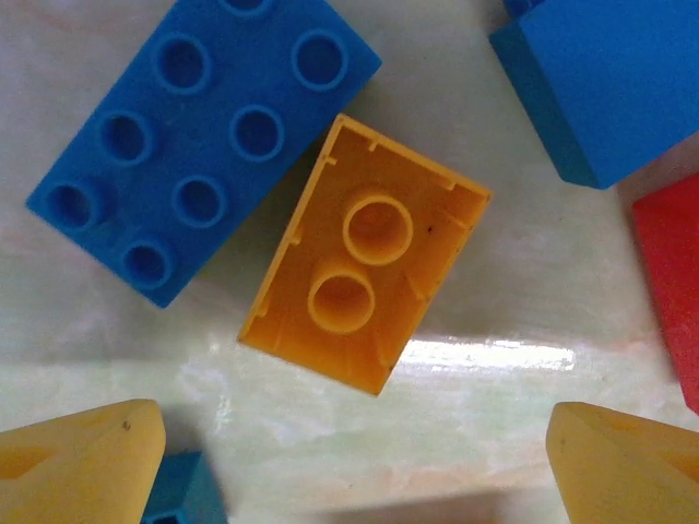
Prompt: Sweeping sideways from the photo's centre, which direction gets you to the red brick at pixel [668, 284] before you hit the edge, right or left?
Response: right

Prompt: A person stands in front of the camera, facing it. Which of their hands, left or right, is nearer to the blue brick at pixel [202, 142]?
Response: right

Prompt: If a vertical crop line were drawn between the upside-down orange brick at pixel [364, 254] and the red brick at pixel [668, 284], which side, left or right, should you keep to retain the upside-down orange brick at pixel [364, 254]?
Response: left

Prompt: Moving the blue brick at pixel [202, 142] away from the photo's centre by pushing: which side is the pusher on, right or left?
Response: right

